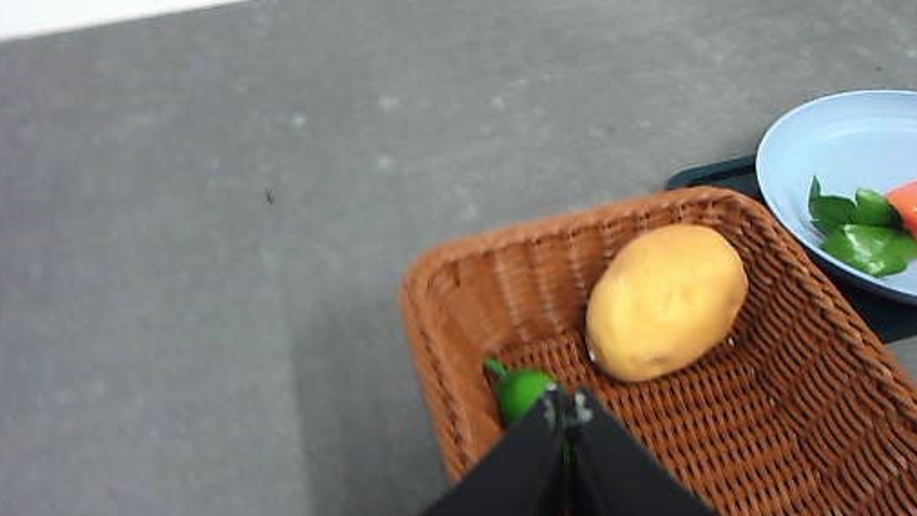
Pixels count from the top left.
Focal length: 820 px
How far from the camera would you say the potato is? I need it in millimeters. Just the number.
376

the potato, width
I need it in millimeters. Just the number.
83

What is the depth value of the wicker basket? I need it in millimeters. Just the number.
387

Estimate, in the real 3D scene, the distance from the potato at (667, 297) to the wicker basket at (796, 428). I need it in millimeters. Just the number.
88

